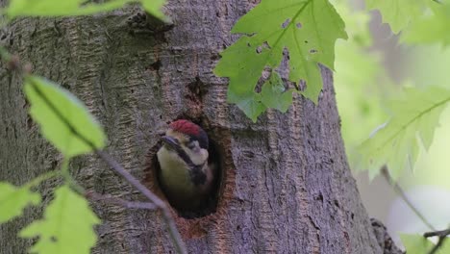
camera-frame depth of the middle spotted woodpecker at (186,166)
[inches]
29.4
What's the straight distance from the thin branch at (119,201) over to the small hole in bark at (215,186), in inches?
7.6
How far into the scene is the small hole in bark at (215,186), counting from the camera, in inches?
29.3
